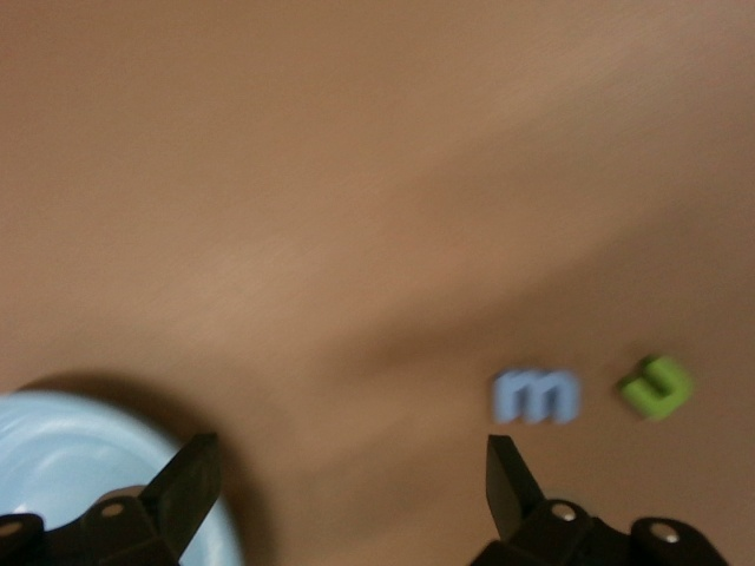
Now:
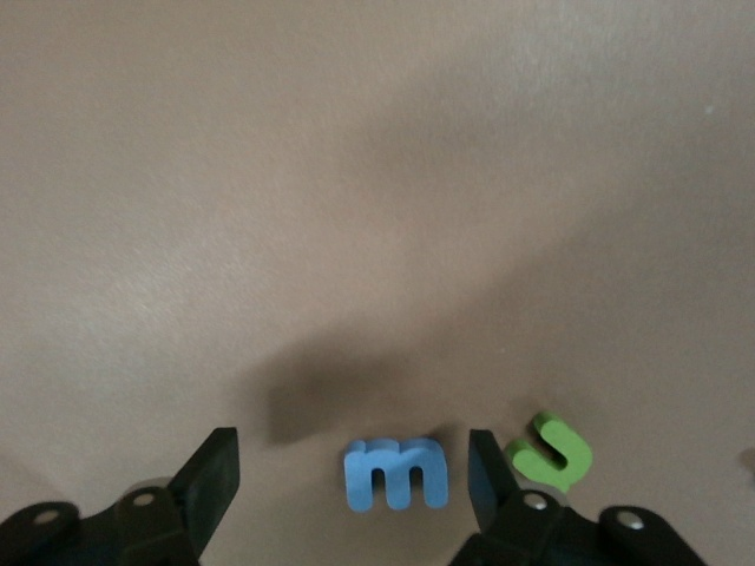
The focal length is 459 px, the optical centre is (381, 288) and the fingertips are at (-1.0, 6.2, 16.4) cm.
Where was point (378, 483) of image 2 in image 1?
[520, 401]
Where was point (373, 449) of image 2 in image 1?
[517, 376]
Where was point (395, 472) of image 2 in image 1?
[533, 394]
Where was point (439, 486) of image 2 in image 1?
[569, 405]
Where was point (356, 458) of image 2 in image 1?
[503, 382]
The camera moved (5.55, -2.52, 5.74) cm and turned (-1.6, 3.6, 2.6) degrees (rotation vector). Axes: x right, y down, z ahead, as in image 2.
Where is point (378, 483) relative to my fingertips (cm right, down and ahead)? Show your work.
Same point in image 1: (520, 401)
Lens distortion: small
Corrected for the turn = (520, 401) rotated by (1.6, -3.6, -2.6) degrees = (493, 380)
Parallax in x = 493 - 378 = 115 px
Pixels from centre = 493 - 381 = 112 px
Depth = (focal length * move right - pixels from centre * move ahead) / parallax = (459 * 5.55 - 112 * 5.74) / 115 = (2547.45 - 642.88) / 115 = 1904.57 / 115 = 16.6 cm
Right of the camera = (x - centre x) * depth / focal length = (378 - 381) * 16.6 / 459 = -0.1 cm
Down from the camera = (y - centre y) * depth / focal length = (483 - 288) * 16.6 / 459 = 7.1 cm
Offset = (right, down, depth) - fingertips = (-0.1, 7.1, 16.6) - (-1.0, 6.2, 16.4) = (0.9, 0.9, 0.2) cm
Between the fingers? yes
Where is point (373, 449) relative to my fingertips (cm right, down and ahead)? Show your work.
Same point in image 1: (517, 376)
Lens distortion: small
Corrected for the turn = (517, 376) rotated by (1.6, -3.6, -2.6) degrees = (489, 356)
Parallax in x = 489 - 373 = 116 px
Pixels from centre = 489 - 381 = 108 px
Depth = (focal length * move right - pixels from centre * move ahead) / parallax = (459 * 5.55 - 108 * 5.74) / 116 = (2547.45 - 619.92) / 116 = 1927.53 / 116 = 16.6 cm
Right of the camera = (x - centre x) * depth / focal length = (373 - 381) * 16.6 / 459 = -0.3 cm
Down from the camera = (y - centre y) * depth / focal length = (449 - 288) * 16.6 / 459 = 5.8 cm
Offset = (right, down, depth) - fingertips = (-0.3, 5.8, 16.6) - (-1.0, 6.2, 16.4) = (0.7, -0.4, 0.2) cm
Between the fingers? yes
